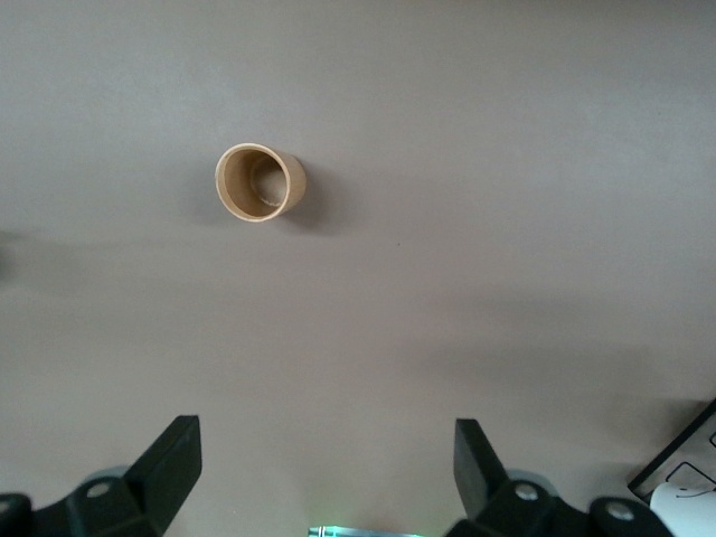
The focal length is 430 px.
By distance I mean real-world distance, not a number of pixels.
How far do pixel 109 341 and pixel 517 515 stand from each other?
67.8cm

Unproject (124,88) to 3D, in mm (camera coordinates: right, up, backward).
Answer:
(-307, 236, -558)

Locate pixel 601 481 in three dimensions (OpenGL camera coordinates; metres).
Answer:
(0.376, -0.331, -0.671)

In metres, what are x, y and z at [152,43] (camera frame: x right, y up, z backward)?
(-0.265, 0.289, -0.545)

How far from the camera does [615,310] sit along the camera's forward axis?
0.610 metres

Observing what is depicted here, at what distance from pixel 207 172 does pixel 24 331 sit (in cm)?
37.1

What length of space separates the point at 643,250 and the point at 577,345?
159 millimetres

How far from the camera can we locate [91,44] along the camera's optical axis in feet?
1.794

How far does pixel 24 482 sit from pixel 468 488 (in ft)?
2.777

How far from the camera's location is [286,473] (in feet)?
2.225

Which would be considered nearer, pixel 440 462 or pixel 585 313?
pixel 585 313

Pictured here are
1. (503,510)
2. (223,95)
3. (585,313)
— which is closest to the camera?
(503,510)

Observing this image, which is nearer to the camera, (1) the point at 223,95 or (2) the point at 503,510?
(2) the point at 503,510

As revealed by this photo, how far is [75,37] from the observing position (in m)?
0.546

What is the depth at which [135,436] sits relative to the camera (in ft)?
2.194

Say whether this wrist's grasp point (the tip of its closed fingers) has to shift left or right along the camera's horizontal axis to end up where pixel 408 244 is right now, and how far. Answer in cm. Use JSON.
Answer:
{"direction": "right", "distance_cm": 7.7}

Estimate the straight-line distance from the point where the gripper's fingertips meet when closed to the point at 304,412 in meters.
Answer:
0.519

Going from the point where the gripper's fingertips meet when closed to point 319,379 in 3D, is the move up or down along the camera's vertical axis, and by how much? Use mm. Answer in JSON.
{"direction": "down", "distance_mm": 103}

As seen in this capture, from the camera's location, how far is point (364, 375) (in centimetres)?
63.9

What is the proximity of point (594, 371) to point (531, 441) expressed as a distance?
0.463 feet

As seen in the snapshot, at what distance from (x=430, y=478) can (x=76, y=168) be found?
684 mm

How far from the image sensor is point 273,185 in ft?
1.863

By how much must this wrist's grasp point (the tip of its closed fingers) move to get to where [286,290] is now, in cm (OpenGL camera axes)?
(-9.4, 3.1, -44.9)

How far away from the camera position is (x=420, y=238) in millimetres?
593

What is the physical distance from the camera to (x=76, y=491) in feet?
0.336

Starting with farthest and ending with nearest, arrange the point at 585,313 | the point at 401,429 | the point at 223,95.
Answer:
1. the point at 401,429
2. the point at 585,313
3. the point at 223,95
